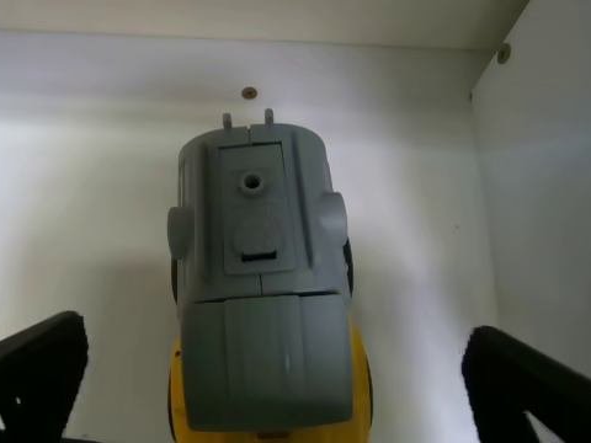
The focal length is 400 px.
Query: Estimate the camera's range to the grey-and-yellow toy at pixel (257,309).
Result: 9.0 cm
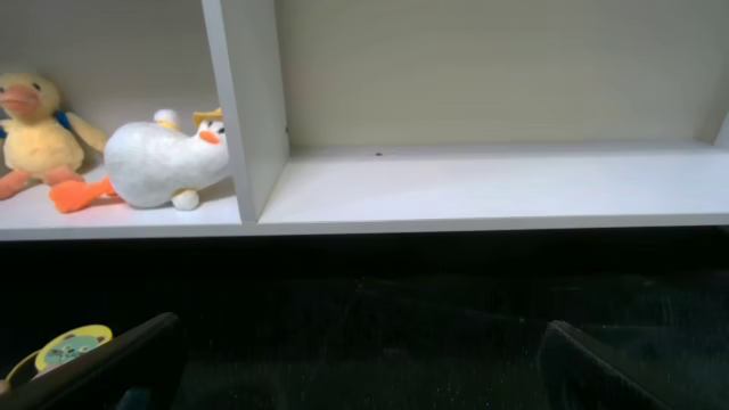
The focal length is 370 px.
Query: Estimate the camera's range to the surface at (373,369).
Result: 28.5 cm
